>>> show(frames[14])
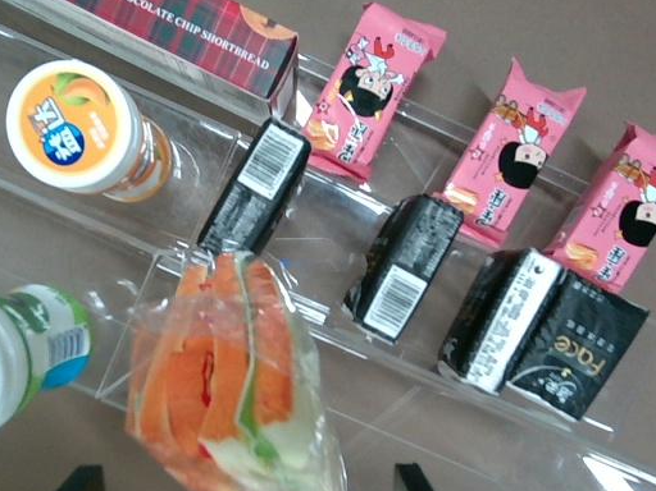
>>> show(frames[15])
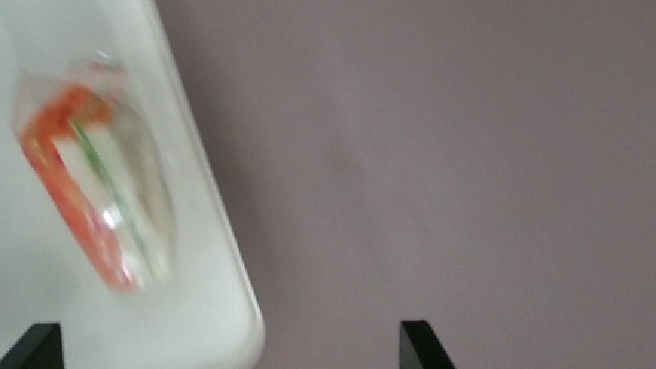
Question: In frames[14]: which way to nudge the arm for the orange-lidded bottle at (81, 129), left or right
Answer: left

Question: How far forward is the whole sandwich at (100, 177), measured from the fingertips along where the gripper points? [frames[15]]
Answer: ~14.8 centimeters

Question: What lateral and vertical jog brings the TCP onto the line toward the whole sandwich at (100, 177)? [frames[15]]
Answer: left by 8.2 centimeters / up by 0.9 centimeters

